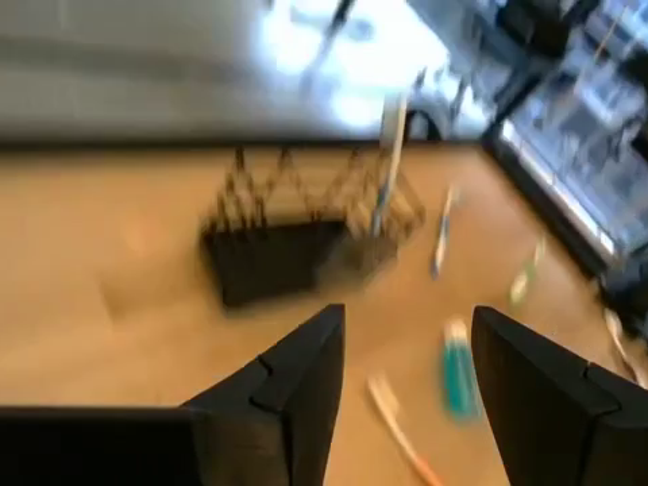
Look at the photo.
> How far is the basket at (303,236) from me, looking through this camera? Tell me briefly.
Roughly 41.6 cm from the viewpoint.
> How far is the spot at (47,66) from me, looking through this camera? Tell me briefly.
Roughly 158.6 cm from the viewpoint.
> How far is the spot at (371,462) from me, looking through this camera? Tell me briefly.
Roughly 32.6 cm from the viewpoint.
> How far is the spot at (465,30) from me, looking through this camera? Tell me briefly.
Roughly 306.5 cm from the viewpoint.
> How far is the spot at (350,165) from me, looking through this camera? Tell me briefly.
Roughly 54.9 cm from the viewpoint.
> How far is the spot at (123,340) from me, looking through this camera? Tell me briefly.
Roughly 30.4 cm from the viewpoint.
